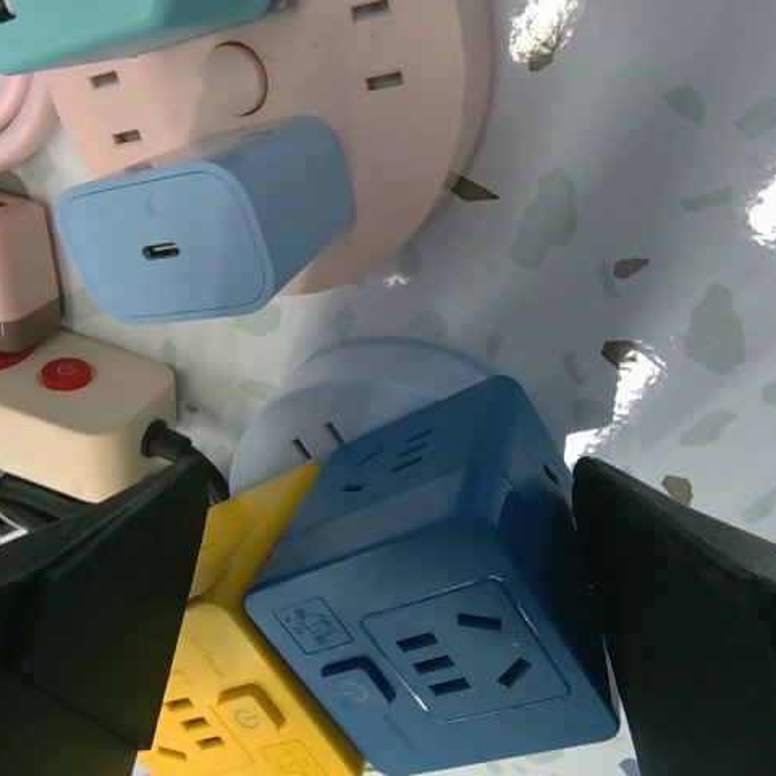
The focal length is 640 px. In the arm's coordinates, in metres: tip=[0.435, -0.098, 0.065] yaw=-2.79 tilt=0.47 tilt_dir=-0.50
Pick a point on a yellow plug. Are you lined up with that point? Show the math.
Yellow plug: pixel (238, 712)
Where the gripper would land: (390, 474)
Error right in the picture ≈ -0.020 m
Error up in the picture ≈ -0.039 m
Picture right, in the arm's axes = (cos(yaw), sin(yaw)) = (cos(-2.79), sin(-2.79)) = (-0.939, -0.344)
Picture up, in the arm's axes = (-sin(yaw), cos(yaw)) = (0.344, -0.939)
Move = error right × picture right + error up × picture up = -0.020 × (-0.939, -0.344) + (-0.039) × (0.344, -0.939) = (0.005, 0.044) m
Target = tip + move = (0.435, -0.098) + (0.005, 0.044) = (0.440, -0.054) m
Length of the move = √(0.005² + 0.044²) = 0.044 m
Lined up (within 0.02 m)? 0.044 ≥ 0.02, so no
